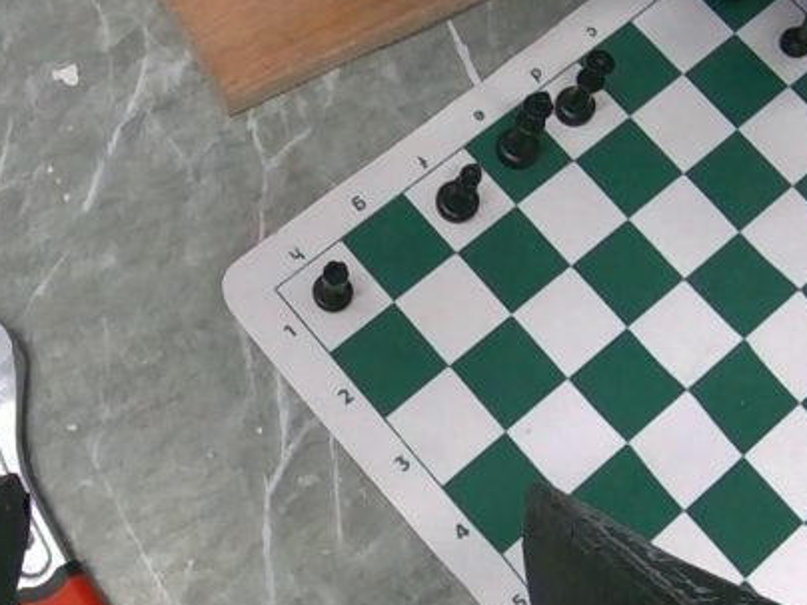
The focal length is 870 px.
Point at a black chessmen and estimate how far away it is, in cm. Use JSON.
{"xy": [576, 100], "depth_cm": 39.3}
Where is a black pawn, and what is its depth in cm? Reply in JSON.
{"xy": [460, 194], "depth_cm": 37.6}
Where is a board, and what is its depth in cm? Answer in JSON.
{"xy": [706, 326], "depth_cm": 38.2}
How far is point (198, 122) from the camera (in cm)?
39.6
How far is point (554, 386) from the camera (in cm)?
37.3
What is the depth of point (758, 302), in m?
0.39
